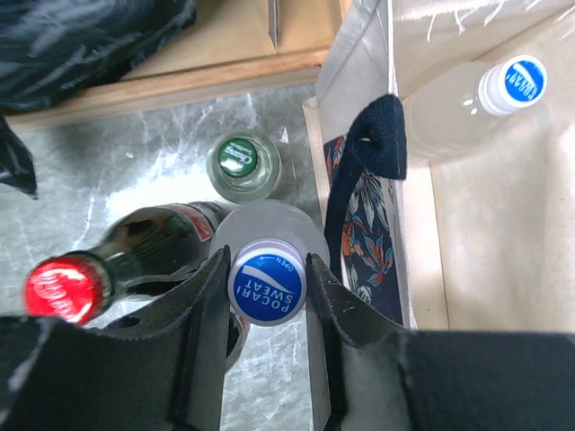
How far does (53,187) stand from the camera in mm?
396

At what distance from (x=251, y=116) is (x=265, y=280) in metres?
0.33

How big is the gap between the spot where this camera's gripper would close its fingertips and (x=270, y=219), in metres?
0.04

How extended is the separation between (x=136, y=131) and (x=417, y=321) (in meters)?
0.40

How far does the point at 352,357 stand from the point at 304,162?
385mm

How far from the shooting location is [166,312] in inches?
3.20

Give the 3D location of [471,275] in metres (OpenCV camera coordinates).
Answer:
(0.195, 0.061, 0.369)

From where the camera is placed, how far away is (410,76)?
0.26 metres

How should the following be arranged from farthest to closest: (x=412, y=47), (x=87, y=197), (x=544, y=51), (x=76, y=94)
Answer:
(x=87, y=197) > (x=76, y=94) > (x=544, y=51) > (x=412, y=47)

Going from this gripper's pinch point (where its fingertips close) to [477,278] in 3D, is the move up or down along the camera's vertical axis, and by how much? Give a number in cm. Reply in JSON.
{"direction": "down", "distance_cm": 4.5}

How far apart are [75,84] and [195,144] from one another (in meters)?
0.14

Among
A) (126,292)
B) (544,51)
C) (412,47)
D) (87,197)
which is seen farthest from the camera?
(87,197)

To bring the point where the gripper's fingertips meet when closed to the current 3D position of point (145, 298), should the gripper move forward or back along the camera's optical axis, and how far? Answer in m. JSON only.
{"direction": "forward", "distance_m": 0.057}

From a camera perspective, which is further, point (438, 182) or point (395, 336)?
point (438, 182)

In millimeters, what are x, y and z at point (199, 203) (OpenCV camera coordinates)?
(-92, -15, 376)

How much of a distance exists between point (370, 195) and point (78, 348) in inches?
10.39

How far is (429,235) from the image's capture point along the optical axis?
0.42 metres

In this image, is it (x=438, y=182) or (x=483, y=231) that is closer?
(x=483, y=231)

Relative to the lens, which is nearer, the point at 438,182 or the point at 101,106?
the point at 101,106

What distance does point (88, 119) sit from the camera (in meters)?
0.39

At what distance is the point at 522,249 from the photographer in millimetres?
287

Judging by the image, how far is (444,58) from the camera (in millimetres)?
232

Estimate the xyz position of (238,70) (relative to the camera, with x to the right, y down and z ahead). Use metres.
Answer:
(-0.048, -0.147, 0.349)

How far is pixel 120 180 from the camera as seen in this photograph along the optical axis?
0.40 m

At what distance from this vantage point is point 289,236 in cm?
18.0

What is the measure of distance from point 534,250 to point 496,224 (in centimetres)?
5.9

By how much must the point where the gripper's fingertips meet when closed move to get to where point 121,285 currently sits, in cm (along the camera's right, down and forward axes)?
(-6.5, 1.2, 0.2)
